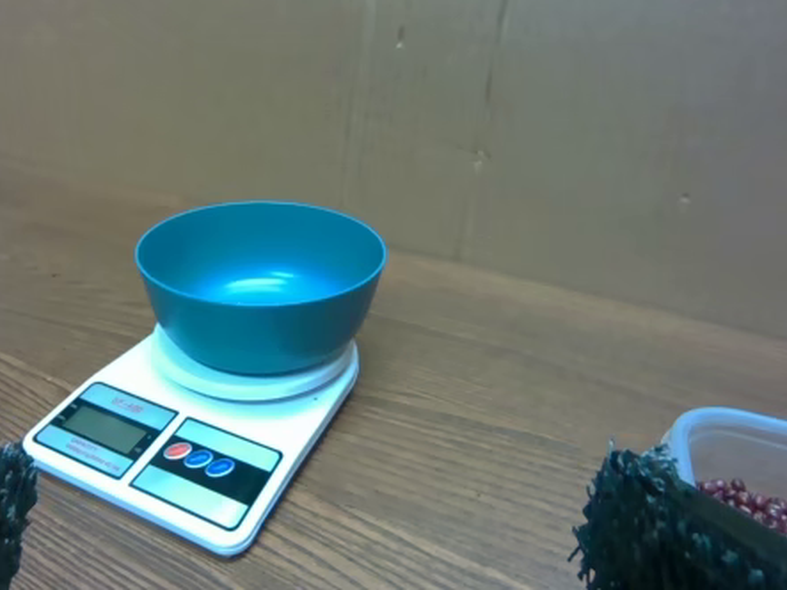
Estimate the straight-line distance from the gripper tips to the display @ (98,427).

0.288 m.

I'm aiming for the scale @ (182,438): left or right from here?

Left.

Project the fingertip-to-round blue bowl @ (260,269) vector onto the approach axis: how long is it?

0.354 m.

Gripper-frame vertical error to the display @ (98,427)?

Down by 0.159 m.

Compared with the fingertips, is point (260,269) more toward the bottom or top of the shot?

Top.

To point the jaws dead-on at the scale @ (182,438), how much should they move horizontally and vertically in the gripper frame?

Left by 0.080 m; down by 0.160 m.

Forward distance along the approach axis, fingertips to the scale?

0.193 m.

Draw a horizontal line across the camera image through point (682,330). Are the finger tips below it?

Yes.

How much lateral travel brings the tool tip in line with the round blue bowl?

Left by 0.048 m.

